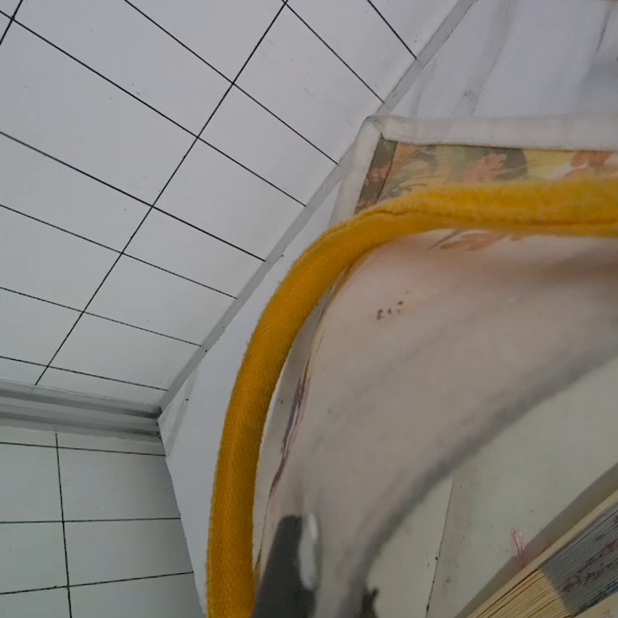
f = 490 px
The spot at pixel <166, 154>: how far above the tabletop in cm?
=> ~14.2 centimeters
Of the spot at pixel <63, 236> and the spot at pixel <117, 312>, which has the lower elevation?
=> The spot at pixel <117, 312>
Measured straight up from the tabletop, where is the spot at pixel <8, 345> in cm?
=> ~17.6 centimeters
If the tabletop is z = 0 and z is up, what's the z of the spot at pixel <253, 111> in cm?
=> ~9.3 centimeters
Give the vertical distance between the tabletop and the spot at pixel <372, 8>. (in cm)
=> ~5.1 centimeters
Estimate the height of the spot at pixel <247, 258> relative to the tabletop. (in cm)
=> ~0.0 centimeters
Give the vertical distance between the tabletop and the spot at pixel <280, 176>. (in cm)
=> ~2.7 centimeters
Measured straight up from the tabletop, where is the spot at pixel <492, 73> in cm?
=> ~0.0 centimeters
